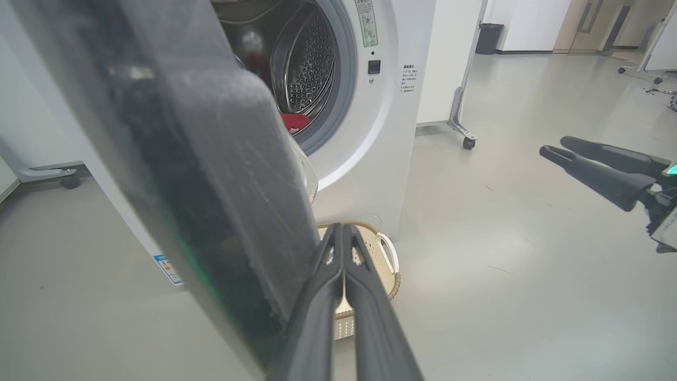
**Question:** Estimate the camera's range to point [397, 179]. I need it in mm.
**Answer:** About 560 millimeters.

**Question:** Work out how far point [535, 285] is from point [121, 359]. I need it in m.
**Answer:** About 0.892 meters.

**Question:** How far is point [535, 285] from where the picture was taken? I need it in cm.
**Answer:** About 59.5 centimeters.

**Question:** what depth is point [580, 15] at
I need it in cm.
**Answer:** About 268.3 centimeters.

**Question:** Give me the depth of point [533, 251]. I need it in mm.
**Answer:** About 678 millimeters.

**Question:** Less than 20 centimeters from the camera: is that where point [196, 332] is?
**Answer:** No.

